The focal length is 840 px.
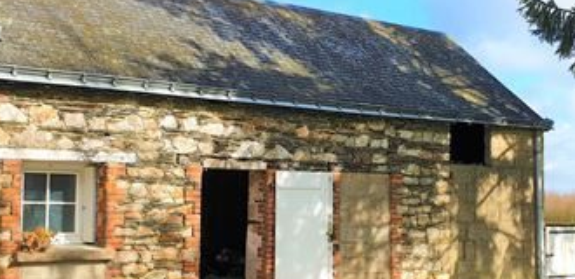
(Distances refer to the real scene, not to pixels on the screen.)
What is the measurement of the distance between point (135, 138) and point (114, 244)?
137 centimetres

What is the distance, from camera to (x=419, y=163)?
1368 centimetres

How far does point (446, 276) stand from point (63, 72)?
712 centimetres

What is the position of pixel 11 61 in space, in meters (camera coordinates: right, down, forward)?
(-3.20, -0.90, 10.16)

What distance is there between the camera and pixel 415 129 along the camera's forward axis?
44.9 ft

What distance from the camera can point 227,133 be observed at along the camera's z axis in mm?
11803

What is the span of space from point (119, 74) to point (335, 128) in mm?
3500

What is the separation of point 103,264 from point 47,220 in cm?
91

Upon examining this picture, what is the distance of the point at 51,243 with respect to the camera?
10777 mm

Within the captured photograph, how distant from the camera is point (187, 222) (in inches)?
449

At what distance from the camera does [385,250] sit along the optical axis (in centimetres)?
1327

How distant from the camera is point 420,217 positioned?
13662 mm

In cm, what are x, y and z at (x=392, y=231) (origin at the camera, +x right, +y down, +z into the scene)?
(169, 146, 1334)

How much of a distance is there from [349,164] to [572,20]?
410 cm

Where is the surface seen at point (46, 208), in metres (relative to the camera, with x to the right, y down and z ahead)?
(-3.03, 0.87, 10.92)

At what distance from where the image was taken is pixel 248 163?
1198cm

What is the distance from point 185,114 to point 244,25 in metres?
3.34

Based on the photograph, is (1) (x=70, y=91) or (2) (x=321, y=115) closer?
(1) (x=70, y=91)

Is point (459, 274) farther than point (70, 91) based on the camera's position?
Yes

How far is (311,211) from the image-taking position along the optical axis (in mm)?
12519

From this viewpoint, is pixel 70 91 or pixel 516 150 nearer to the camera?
pixel 70 91

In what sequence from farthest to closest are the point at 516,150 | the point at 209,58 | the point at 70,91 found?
the point at 516,150, the point at 209,58, the point at 70,91

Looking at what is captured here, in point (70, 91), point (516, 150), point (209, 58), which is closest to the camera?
point (70, 91)
